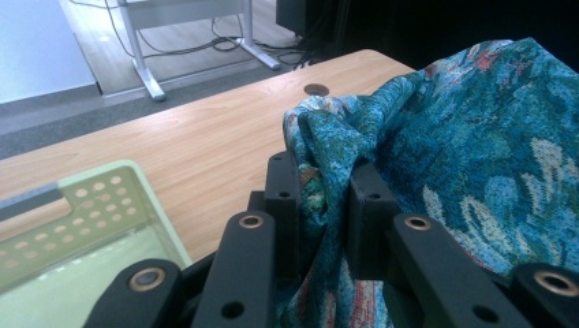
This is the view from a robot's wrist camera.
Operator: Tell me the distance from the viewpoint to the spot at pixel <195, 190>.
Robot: Approximately 0.370 m.
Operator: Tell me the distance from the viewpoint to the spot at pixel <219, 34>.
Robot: Approximately 2.220 m.
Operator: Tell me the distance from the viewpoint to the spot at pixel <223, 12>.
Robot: Approximately 1.875 m.
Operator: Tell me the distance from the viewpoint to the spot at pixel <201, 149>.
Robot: Approximately 0.427 m.
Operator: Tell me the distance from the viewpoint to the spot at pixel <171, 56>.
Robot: Approximately 1.977 m.
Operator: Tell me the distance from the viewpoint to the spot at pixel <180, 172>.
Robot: Approximately 0.390 m.
